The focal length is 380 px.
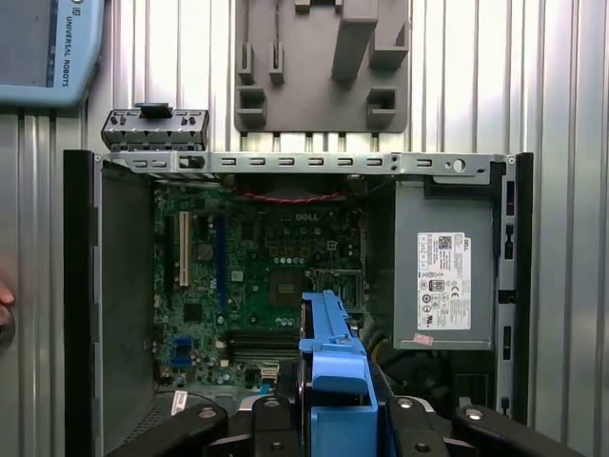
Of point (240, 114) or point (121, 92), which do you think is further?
point (121, 92)

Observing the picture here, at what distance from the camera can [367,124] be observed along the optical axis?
448 millimetres

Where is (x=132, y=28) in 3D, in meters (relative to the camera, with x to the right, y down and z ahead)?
(-0.212, -0.253, 0.458)

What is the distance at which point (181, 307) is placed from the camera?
0.444m

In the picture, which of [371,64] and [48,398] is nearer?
[371,64]

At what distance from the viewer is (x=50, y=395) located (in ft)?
1.536

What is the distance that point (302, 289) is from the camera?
17.31 inches

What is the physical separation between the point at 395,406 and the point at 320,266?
332 mm

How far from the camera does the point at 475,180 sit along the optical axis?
0.933 ft

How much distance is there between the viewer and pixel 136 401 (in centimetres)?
39.2

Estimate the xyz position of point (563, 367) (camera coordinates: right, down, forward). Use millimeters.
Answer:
(318, 165, 456)

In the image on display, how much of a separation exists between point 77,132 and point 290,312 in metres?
0.342

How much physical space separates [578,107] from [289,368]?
504 mm

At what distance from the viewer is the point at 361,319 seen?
17.36 inches

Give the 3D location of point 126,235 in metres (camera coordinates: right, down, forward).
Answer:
(-0.169, 0.002, 0.355)

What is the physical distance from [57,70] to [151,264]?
245 mm

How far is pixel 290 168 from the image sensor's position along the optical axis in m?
0.283

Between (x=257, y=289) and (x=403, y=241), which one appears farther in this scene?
(x=257, y=289)

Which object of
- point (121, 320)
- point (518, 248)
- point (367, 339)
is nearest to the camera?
point (518, 248)

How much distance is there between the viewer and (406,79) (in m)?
0.451

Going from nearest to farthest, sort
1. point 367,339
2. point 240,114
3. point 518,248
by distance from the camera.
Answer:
point 518,248, point 240,114, point 367,339

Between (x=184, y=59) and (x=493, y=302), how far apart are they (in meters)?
0.432

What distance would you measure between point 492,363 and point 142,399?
1.179 ft
